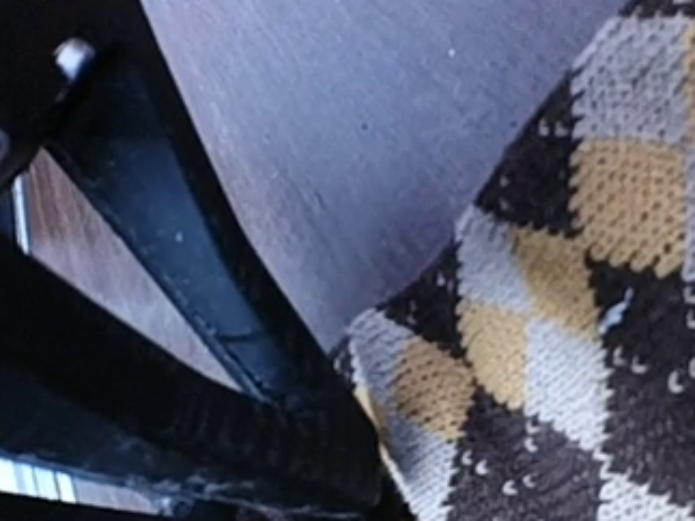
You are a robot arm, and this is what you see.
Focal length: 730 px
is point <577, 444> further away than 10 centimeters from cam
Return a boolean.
False
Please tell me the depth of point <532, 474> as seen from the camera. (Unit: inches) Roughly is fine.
Approximately 3 inches
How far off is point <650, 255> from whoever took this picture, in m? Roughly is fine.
Approximately 0.06 meters
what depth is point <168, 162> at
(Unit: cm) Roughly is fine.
Approximately 9 centimeters
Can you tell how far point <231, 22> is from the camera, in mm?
Approximately 170 millimeters
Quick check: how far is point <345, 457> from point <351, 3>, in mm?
Approximately 82 millimeters
